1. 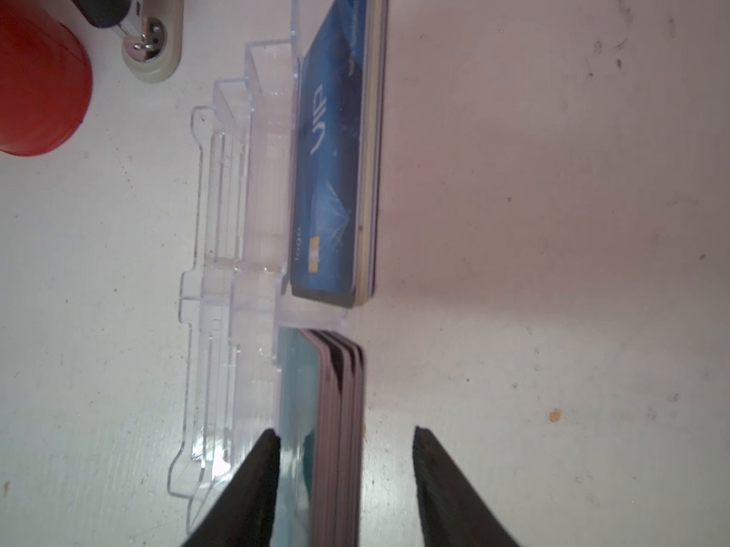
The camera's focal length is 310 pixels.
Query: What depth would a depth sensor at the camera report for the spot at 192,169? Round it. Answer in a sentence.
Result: Relative to the camera, the spot at 192,169 sits at a depth of 19 cm.
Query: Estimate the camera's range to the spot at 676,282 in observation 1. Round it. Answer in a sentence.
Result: The distance from the camera to the spot at 676,282 in observation 1 is 19 cm.
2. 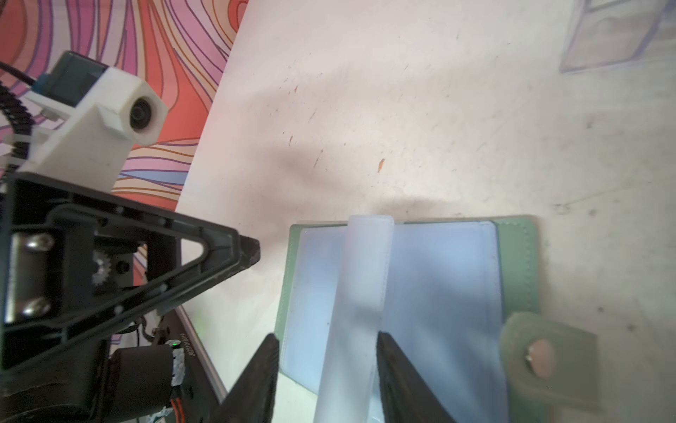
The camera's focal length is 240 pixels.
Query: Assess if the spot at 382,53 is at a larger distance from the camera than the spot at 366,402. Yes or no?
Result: yes
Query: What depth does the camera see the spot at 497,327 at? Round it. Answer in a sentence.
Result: The camera depth at the spot at 497,327 is 10 cm.
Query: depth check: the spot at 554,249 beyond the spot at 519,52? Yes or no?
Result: no
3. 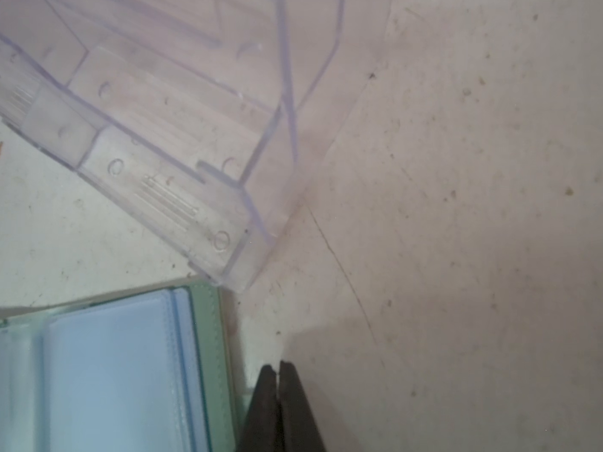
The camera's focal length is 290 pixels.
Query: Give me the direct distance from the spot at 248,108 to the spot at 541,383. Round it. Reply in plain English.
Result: Straight-line distance, the spot at 248,108 to the spot at 541,383: 14 cm.
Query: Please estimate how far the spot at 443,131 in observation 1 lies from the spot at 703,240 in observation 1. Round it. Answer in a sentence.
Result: The straight-line distance between the spot at 443,131 in observation 1 and the spot at 703,240 in observation 1 is 16 cm.
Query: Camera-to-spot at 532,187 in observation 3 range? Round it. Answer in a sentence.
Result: The spot at 532,187 in observation 3 has a depth from the camera of 10 cm.
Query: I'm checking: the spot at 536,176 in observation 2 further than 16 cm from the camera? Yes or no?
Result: no
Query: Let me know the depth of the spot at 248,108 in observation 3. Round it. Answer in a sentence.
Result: The spot at 248,108 in observation 3 has a depth from the camera of 12 cm.
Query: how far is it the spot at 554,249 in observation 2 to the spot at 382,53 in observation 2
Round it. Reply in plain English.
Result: Straight-line distance, the spot at 554,249 in observation 2 to the spot at 382,53 in observation 2: 17 cm.
